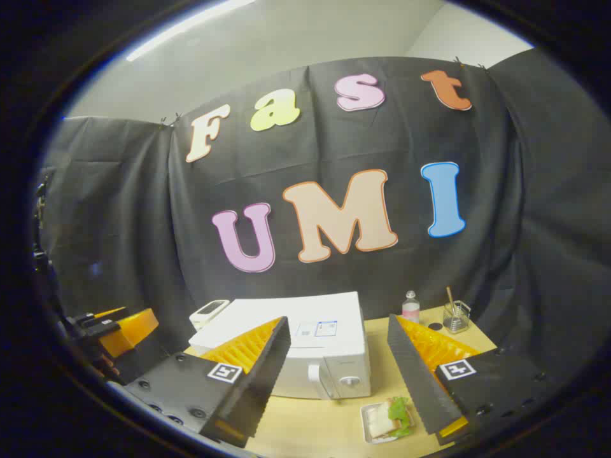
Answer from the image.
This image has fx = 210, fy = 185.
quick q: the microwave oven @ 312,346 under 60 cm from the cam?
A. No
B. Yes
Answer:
B.
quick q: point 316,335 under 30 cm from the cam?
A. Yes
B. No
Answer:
B.
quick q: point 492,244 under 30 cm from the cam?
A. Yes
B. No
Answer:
B.
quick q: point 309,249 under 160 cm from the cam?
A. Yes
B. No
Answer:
A.
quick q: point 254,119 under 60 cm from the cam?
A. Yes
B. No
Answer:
B.
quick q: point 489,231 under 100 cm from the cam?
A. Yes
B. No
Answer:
A.
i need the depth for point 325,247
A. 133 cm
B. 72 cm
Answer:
B.
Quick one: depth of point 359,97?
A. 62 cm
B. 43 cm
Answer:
A.
